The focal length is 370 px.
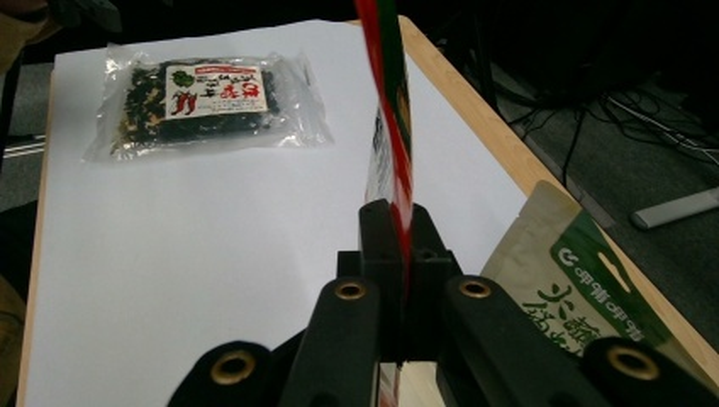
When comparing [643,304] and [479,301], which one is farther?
[643,304]

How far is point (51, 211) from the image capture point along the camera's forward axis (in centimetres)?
37.8

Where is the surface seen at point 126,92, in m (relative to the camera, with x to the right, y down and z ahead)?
(-0.297, -0.142, 0.468)

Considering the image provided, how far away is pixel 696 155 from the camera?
5.062ft

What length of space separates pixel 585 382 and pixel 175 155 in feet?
1.525

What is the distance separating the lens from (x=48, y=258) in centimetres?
34.7

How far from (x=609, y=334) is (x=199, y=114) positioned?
17.91 inches

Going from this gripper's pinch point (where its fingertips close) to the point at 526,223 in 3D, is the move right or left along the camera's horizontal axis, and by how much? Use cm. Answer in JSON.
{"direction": "right", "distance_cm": 10.5}

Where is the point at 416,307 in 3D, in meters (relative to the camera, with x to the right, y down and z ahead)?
(0.012, 0.023, 0.080)

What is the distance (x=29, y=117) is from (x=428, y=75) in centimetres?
151.6

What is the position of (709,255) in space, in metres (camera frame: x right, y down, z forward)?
(1.191, 0.176, 1.245)

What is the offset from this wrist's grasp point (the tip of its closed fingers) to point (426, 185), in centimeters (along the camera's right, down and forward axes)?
(7.1, -2.8, 32.5)

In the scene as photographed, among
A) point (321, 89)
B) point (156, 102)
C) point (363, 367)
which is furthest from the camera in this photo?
point (321, 89)

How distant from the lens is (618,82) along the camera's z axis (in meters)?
1.663

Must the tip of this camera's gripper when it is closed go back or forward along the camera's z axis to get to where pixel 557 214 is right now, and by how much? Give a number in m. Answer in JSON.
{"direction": "forward", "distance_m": 0.113}

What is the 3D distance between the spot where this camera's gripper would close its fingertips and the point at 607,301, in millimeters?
175

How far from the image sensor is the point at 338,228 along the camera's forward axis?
39.4 cm

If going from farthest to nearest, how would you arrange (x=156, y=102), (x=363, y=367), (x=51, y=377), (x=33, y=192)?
(x=33, y=192), (x=156, y=102), (x=51, y=377), (x=363, y=367)

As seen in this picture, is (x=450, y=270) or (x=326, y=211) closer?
(x=450, y=270)

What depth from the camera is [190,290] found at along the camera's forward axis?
0.340 metres

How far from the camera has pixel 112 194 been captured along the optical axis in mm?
395

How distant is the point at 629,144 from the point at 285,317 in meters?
1.755

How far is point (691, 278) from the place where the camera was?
1.189 meters

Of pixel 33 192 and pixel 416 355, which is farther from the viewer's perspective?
pixel 33 192

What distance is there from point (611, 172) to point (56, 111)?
1694 mm

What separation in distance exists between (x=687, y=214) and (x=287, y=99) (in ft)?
4.963

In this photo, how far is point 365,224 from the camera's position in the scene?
0.094 metres
